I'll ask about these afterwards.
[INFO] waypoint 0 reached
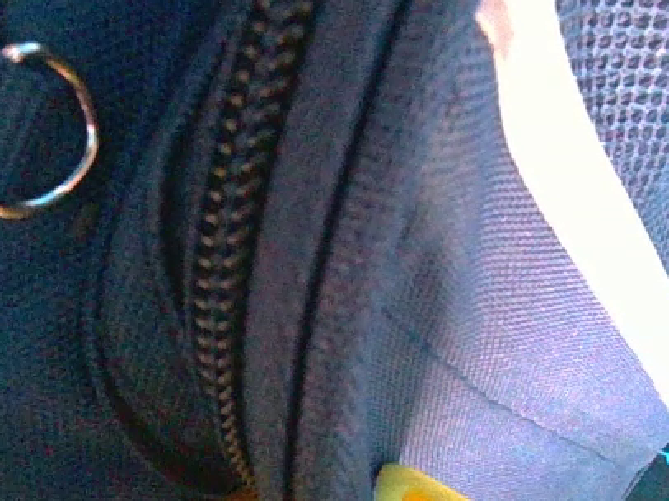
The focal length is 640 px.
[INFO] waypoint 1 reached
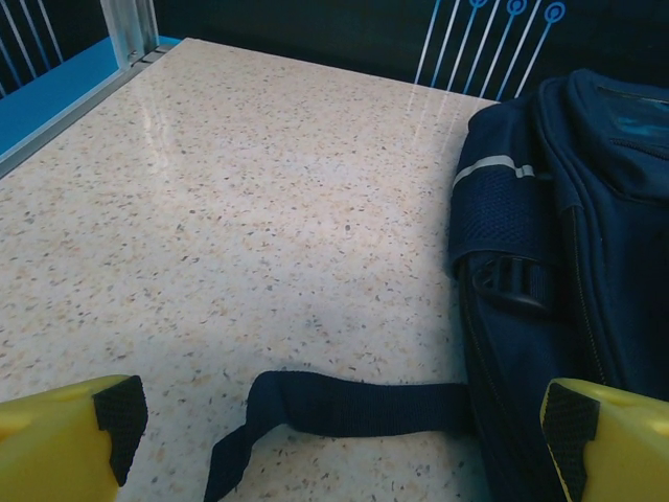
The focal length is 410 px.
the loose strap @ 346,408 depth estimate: 0.18 meters
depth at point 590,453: 0.08 meters
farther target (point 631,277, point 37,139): point 37,139
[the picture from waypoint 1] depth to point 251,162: 0.30 meters
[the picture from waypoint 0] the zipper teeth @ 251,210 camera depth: 0.06 meters
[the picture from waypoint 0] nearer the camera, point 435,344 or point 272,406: point 272,406
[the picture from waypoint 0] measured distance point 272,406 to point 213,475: 0.02 meters
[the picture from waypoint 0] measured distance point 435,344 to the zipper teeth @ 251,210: 0.04 meters
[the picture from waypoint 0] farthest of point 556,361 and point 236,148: point 556,361
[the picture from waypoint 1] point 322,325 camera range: 0.21 meters
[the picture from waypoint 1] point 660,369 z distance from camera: 0.13 meters
